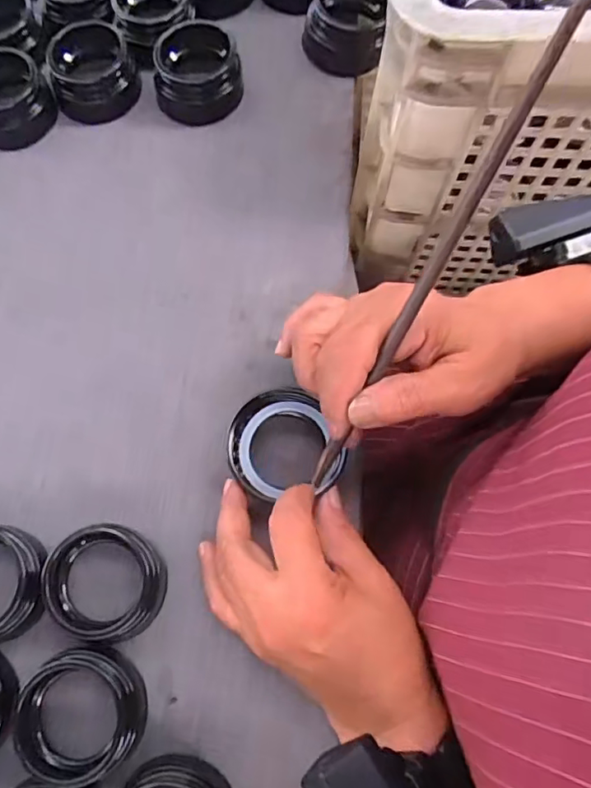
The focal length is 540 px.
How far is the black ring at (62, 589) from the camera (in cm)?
31.2
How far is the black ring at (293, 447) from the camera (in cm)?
31.6
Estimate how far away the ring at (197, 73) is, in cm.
41.8
